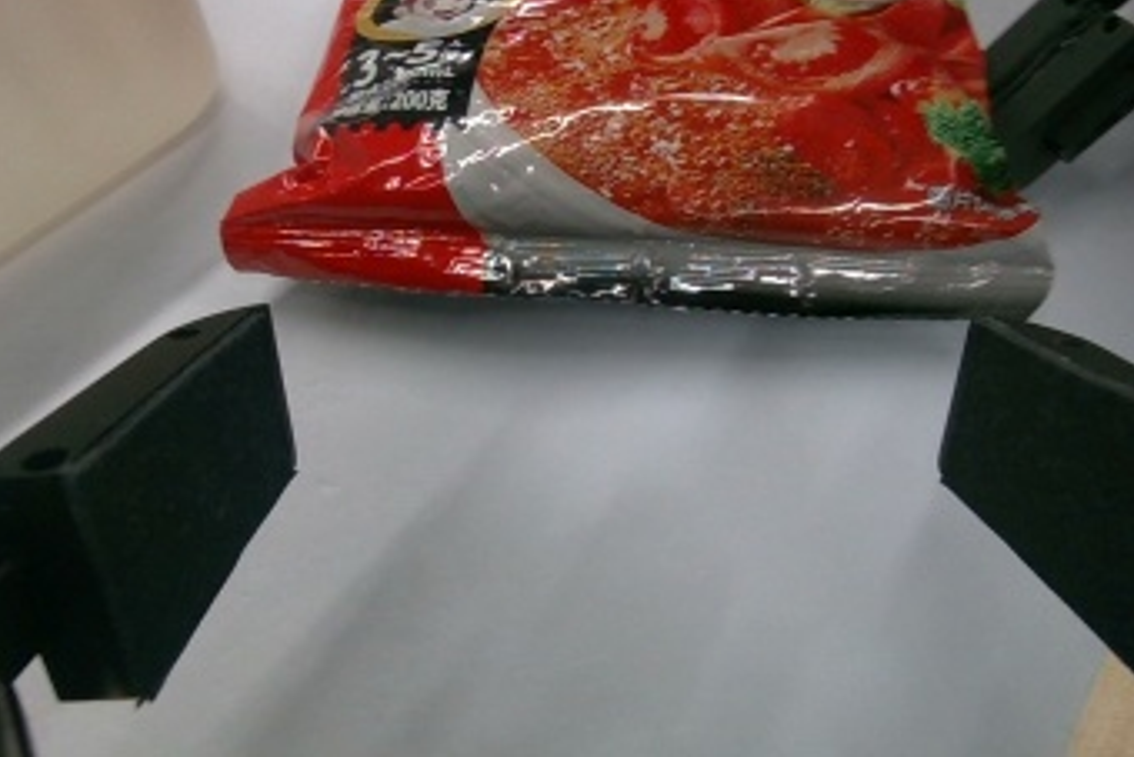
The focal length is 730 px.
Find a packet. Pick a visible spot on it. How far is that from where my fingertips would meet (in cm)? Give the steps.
Where the fingertips would meet: at (631, 370), depth ≈ 11.2 cm
Packet: at (658, 131), depth ≈ 12.9 cm
Forward = object depth − fingertip depth = 12.9 − 11.2 = 1.7 cm
Right of the fingertips ≈ 0.6 cm
Down from the fingertips ≈ -4.2 cm
Straight-line distance = √(forward² + right² + down²) = √(1.7² + 0.6² + (-4.2)²) = 4.6 cm
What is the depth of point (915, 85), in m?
0.131
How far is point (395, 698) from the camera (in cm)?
11.6
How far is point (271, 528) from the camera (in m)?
0.130
